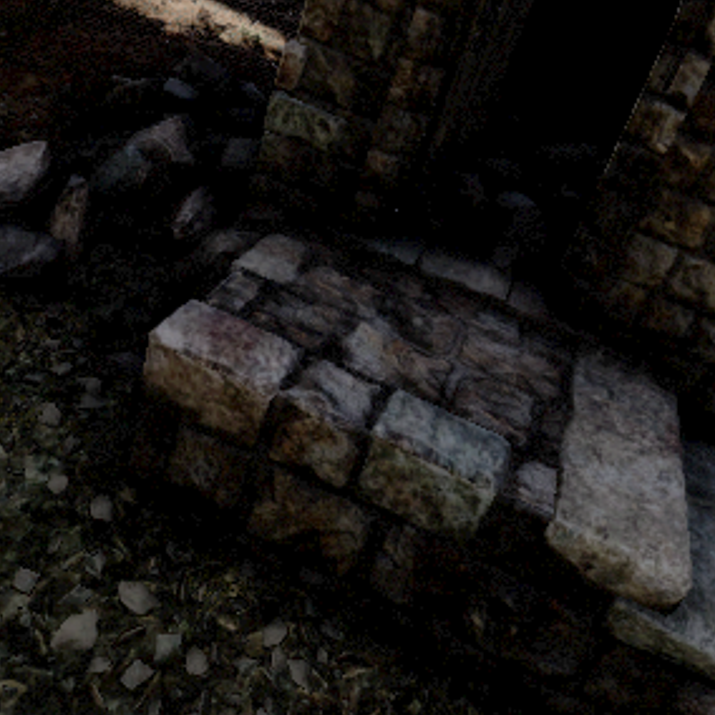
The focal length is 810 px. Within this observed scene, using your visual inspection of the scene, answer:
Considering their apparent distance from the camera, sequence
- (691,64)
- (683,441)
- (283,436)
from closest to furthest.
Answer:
1. (283,436)
2. (691,64)
3. (683,441)

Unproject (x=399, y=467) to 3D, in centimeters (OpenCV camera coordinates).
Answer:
(26, 61, 486)

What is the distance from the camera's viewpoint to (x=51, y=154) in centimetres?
751

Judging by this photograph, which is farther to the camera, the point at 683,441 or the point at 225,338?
the point at 683,441

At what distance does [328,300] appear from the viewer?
5.96 metres

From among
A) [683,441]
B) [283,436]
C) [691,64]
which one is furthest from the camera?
[683,441]

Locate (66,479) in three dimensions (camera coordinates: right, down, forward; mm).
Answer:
(-1887, 753, 5535)

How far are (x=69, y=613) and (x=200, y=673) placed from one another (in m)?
0.84

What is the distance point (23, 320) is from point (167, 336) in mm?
1887

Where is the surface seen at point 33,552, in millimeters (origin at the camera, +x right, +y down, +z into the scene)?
(-1942, 1134, 5192)

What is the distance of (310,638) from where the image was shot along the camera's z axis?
5357mm

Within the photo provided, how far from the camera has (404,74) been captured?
19.7 feet

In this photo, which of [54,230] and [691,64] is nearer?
[691,64]

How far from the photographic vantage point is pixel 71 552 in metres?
5.26

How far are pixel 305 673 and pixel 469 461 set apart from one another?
1644 millimetres

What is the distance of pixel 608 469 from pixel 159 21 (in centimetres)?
828

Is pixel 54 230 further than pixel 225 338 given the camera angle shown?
Yes

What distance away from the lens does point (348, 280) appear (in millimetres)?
6303

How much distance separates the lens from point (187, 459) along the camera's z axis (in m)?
5.37

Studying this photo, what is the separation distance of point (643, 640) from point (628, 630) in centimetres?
10

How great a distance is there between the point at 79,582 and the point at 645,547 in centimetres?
335

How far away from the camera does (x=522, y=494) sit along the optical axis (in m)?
4.83

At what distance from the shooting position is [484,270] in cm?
696
